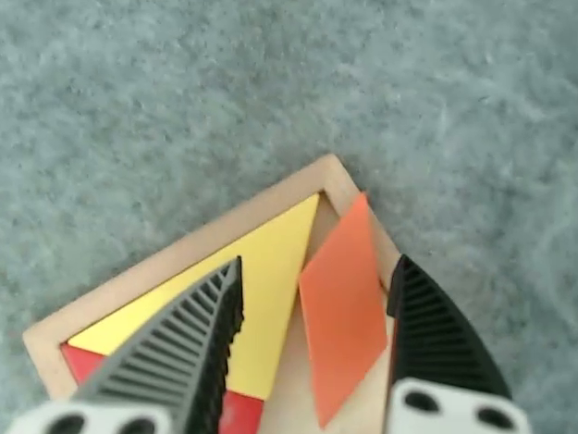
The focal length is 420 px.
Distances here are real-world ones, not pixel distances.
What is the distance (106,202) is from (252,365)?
8.0 cm

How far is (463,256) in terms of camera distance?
5.82 inches

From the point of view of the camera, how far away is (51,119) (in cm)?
16.2

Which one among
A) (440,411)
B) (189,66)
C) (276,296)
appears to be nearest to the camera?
(440,411)

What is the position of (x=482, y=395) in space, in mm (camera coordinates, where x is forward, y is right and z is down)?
(76, 35, 32)

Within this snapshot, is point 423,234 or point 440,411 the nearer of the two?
point 440,411

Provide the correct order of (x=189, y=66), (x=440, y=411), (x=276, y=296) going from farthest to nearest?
(x=189, y=66), (x=276, y=296), (x=440, y=411)

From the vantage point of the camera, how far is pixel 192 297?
0.344 ft

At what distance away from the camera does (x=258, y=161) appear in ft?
0.51

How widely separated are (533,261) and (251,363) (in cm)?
10.3

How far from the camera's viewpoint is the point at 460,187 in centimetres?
15.1

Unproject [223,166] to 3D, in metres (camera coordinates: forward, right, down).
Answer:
(0.156, -0.025, -0.019)

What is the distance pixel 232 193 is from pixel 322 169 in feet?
0.11

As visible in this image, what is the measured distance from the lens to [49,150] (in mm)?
161

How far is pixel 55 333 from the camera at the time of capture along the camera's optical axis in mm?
140

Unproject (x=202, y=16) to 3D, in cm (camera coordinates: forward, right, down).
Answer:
(16.6, -3.4, -7.9)

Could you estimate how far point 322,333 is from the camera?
0.14 m

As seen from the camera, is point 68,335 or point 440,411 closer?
point 440,411

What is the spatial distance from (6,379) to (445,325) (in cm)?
15.0

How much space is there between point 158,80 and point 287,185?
0.222 ft

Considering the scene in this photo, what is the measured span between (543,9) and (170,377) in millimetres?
181

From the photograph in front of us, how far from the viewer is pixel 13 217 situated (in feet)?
0.52
